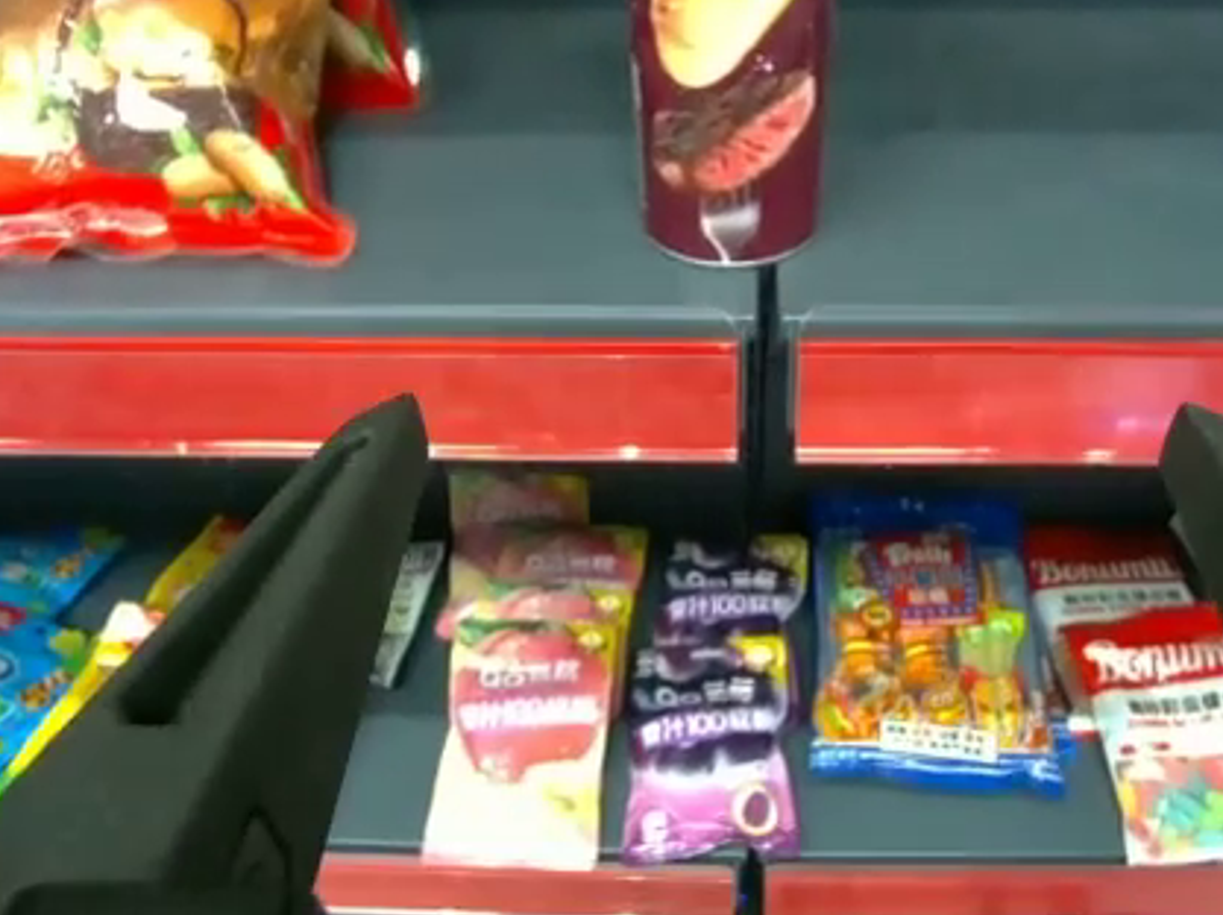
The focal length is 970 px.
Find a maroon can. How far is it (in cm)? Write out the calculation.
Pixel: (728, 95)
Edges: (637, 99), (825, 99)
Size in pixels = 825 - 637 = 188 px
Actual size ~ 6.0 cm
Distance from the camera = focal length * actual size / size in pixels = 970 * 6.0 / 188 = 31.0 cm
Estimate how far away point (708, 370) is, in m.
0.31
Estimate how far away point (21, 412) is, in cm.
32.9
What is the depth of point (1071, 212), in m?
0.36
